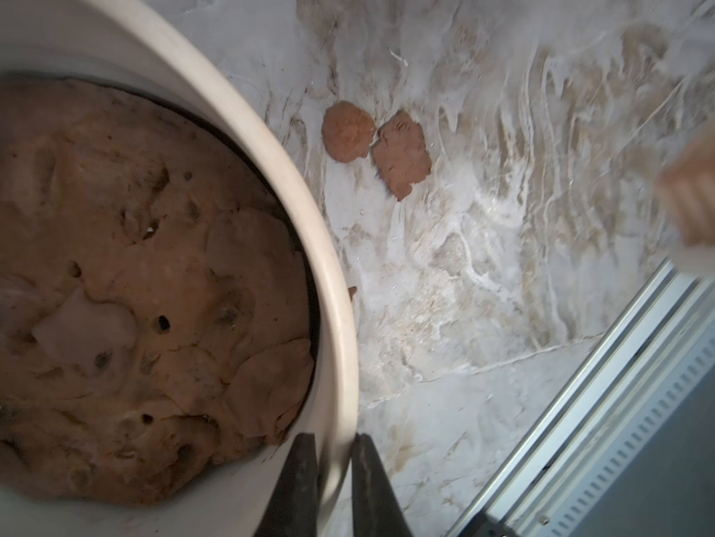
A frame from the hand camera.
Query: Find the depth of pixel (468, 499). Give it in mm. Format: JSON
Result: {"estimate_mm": 318}
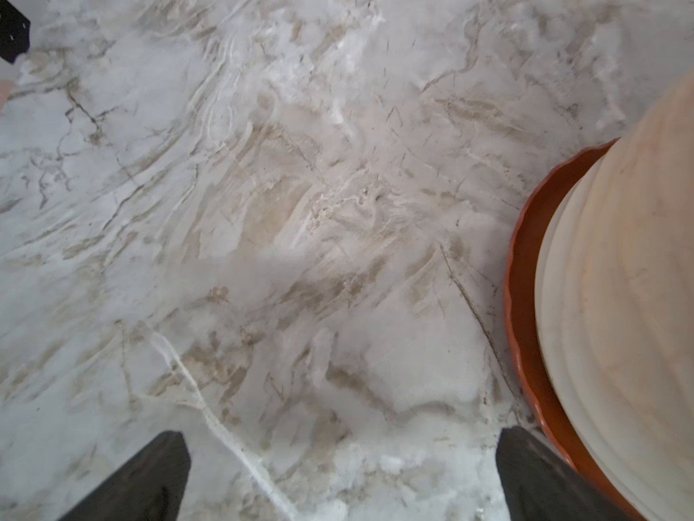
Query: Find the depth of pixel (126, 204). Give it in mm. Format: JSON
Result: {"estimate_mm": 219}
